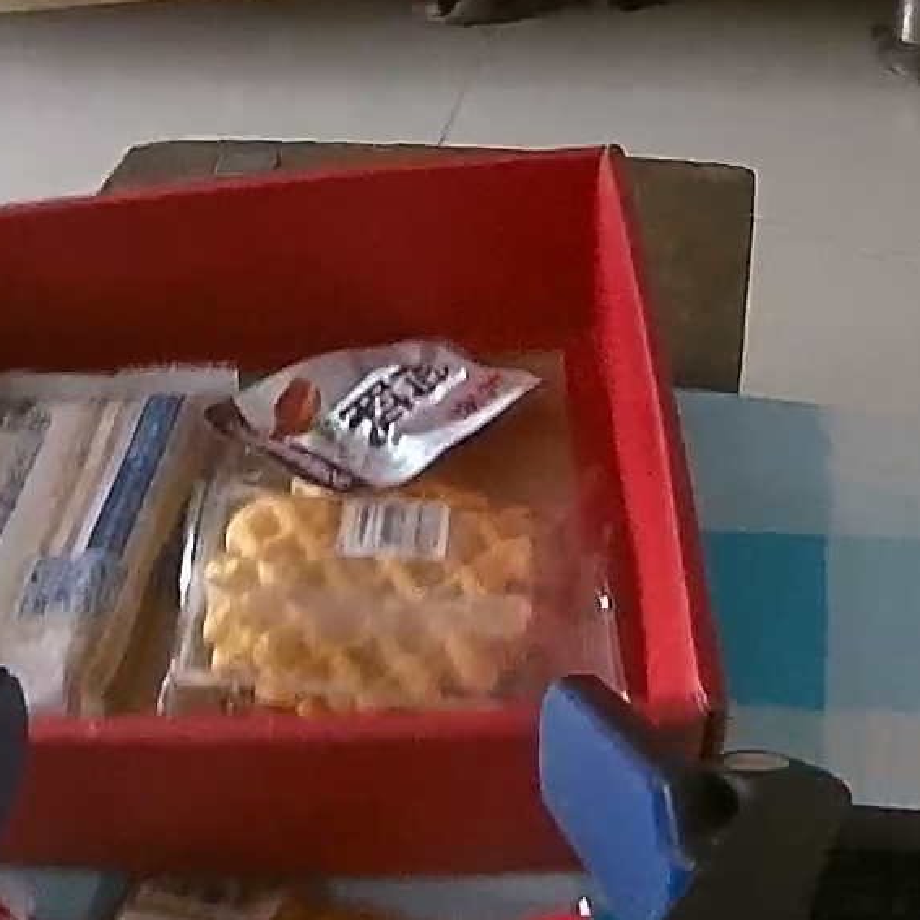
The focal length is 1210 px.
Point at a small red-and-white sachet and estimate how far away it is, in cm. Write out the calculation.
Location: (401, 406)
Edge pixels: (250, 439), (530, 394)
Apparent span = sqrt((530 - 250)^2 + (439 - 394)^2) = 284 px
True span ≈ 7.9 cm
Distance from the camera = focal length * true span / apparent span = 1210 * 7.9 / 284 = 33.7 cm
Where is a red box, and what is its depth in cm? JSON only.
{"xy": [659, 458], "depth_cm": 25.3}
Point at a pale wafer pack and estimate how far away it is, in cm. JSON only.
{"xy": [28, 537], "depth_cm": 32.6}
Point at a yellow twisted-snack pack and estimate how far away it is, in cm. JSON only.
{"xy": [365, 604], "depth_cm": 28.2}
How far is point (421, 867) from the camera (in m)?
0.25
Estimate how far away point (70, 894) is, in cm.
26.9
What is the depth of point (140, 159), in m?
0.52
